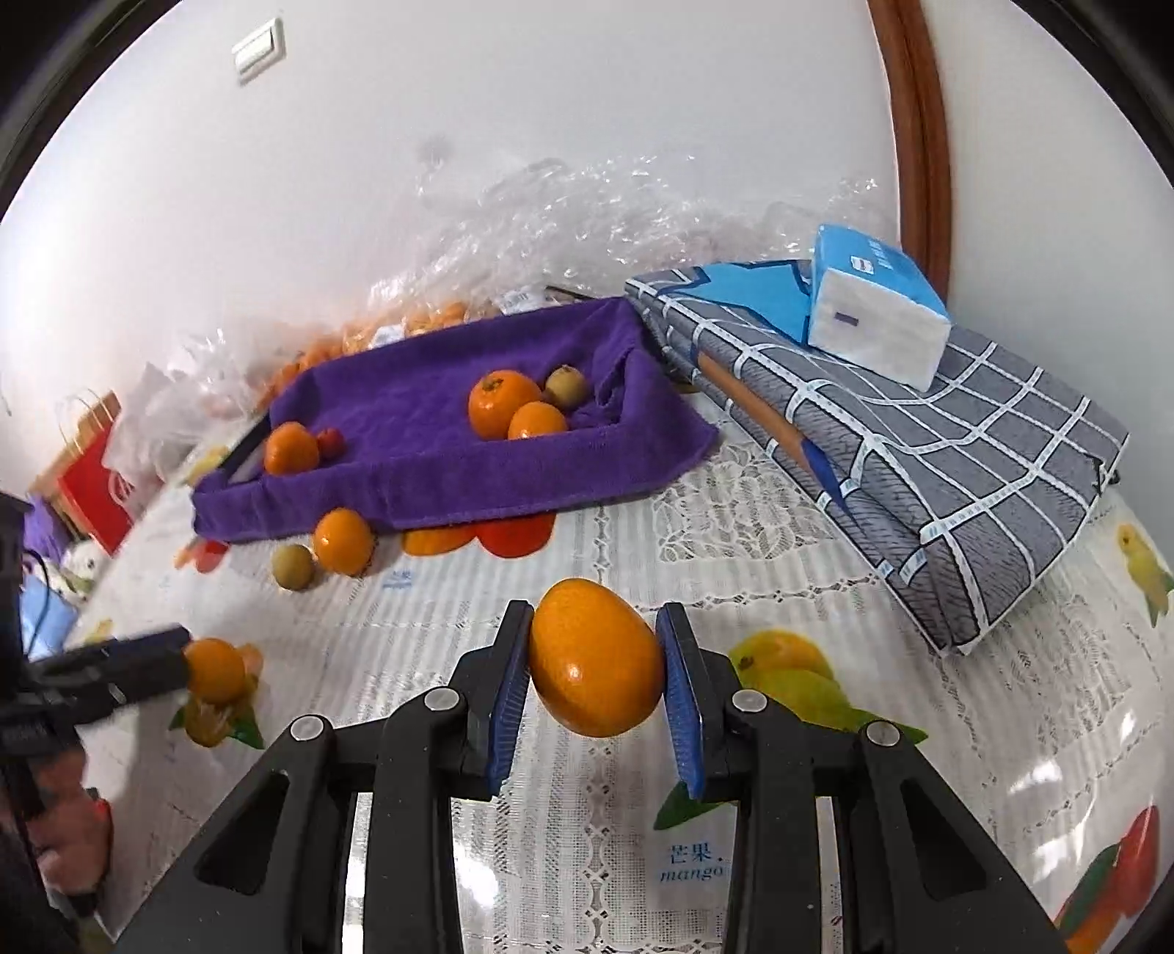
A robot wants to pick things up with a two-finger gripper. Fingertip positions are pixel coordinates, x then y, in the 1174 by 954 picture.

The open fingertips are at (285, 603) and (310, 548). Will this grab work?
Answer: Yes

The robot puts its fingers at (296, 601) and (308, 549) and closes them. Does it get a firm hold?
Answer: Yes

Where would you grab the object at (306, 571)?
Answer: [[280, 605], [310, 547]]

